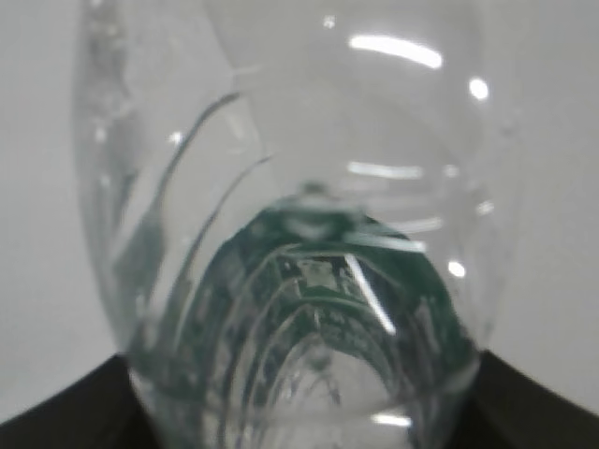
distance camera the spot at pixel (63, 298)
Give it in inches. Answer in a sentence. The distance from the camera to the spot at pixel (63, 298) is 11.7 inches.
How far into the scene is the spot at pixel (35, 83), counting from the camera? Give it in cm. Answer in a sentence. Relative to the camera, the spot at pixel (35, 83) sits at a depth of 29.5 centimetres.
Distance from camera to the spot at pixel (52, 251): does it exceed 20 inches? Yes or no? no
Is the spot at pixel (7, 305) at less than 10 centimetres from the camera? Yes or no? no
